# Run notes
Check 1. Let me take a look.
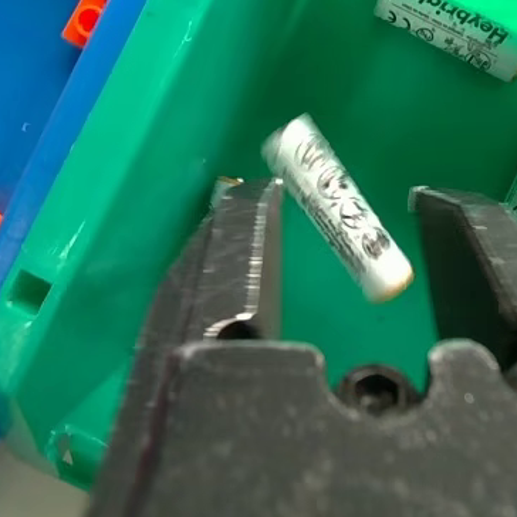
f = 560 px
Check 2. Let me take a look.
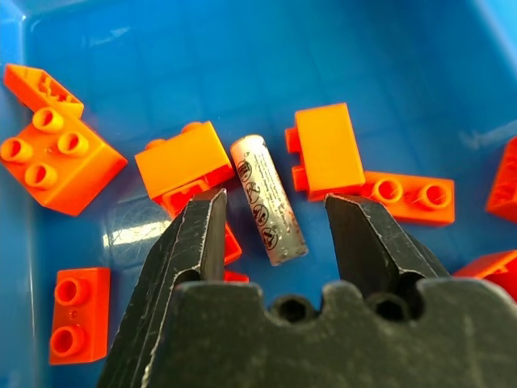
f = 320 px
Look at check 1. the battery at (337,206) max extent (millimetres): 48
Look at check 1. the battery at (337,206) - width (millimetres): 14
